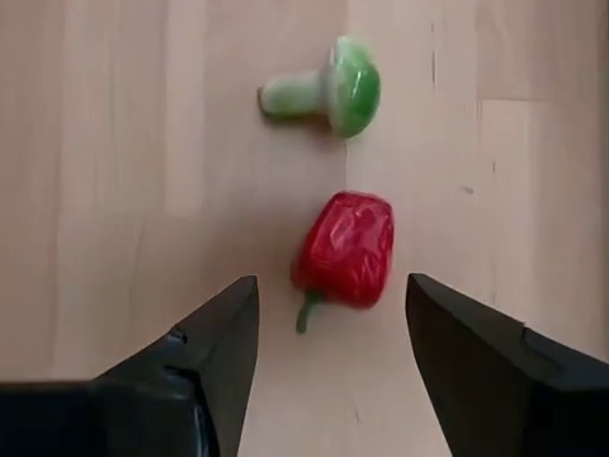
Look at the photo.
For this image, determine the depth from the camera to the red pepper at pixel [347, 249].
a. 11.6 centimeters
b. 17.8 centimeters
a. 11.6 centimeters
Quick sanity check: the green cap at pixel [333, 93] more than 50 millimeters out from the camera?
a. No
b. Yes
b. Yes
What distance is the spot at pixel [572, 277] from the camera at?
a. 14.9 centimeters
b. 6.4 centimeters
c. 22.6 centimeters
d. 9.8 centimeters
a. 14.9 centimeters
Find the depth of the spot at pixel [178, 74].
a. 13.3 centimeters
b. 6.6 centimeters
a. 13.3 centimeters
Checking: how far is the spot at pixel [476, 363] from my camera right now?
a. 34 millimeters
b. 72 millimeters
b. 72 millimeters
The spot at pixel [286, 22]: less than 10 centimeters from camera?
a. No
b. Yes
a. No
